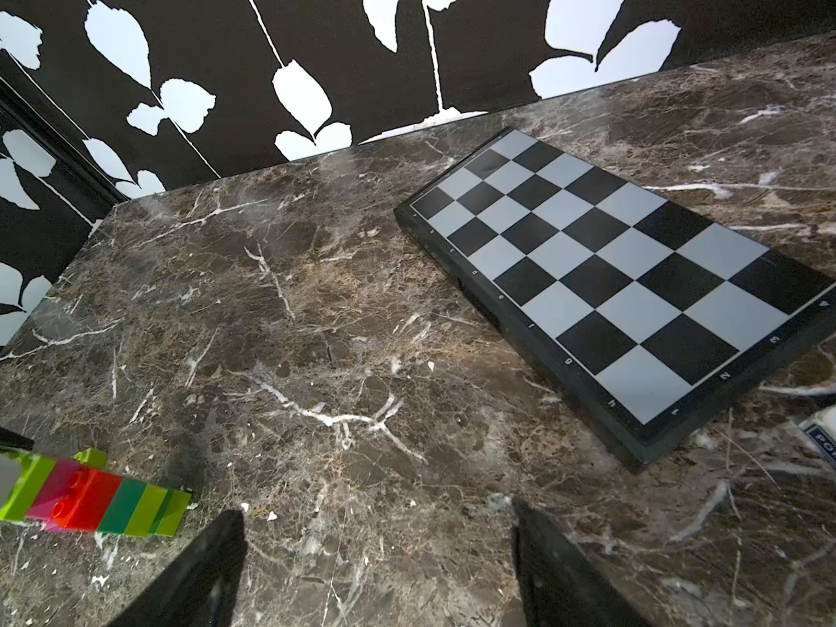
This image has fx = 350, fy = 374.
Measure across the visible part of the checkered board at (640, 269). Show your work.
True size ≈ 27.9 cm
Edges: (507, 129), (751, 386)
Size in the image = sqrt((751 - 507)^2 + (386 - 129)^2) = 354 px
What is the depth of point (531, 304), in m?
0.249
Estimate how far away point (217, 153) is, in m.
0.628
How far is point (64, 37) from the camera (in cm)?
52.7
